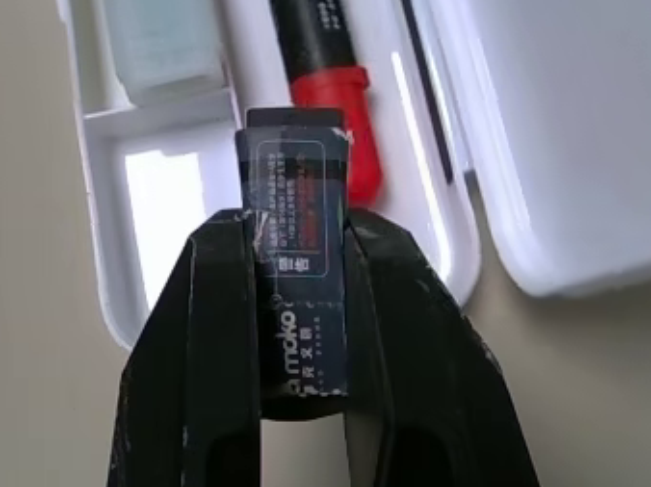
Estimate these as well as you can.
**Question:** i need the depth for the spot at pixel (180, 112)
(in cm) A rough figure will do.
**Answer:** About 18 cm.

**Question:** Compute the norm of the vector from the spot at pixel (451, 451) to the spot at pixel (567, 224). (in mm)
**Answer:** About 83 mm.

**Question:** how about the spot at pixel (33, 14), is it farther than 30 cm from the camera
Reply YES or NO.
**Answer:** NO.

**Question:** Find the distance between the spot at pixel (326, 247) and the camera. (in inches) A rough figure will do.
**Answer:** About 5 in.

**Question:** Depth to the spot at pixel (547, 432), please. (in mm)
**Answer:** About 182 mm.

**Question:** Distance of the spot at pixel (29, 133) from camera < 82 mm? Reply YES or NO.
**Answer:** NO.

